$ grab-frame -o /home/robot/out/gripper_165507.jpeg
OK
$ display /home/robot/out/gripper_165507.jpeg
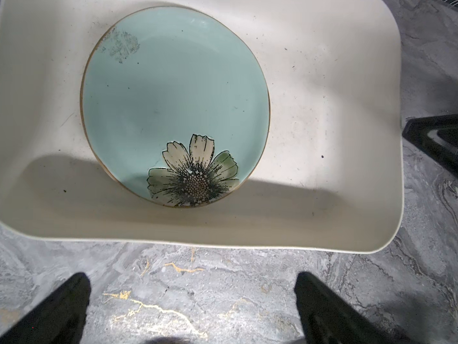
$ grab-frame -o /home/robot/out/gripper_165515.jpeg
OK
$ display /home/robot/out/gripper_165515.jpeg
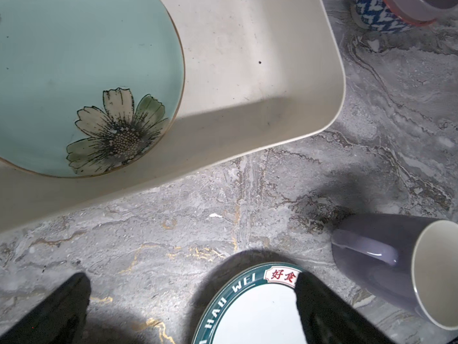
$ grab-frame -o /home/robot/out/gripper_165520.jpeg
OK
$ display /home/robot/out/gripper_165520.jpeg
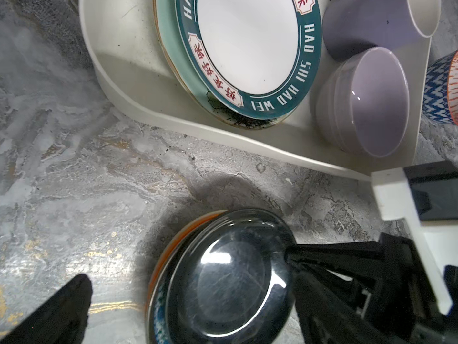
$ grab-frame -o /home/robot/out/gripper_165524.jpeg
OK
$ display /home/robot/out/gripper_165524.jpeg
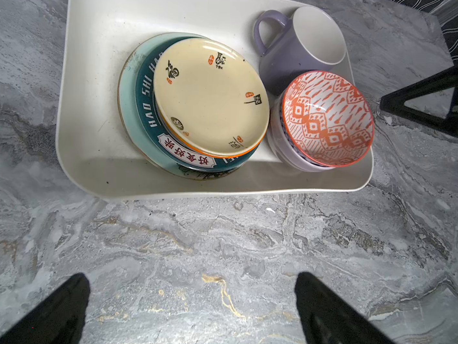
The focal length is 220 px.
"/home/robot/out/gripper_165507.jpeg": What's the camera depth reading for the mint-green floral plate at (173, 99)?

0.224 m

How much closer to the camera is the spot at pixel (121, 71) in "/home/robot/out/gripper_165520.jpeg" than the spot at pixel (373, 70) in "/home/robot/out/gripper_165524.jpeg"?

0.325 m

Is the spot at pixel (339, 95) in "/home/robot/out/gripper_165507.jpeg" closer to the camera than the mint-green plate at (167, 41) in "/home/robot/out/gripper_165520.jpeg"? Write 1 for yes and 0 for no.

0

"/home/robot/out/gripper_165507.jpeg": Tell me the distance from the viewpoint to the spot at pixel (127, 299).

0.207 m

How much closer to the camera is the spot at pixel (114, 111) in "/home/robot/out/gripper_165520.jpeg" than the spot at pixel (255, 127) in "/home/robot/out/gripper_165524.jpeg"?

0.116 m

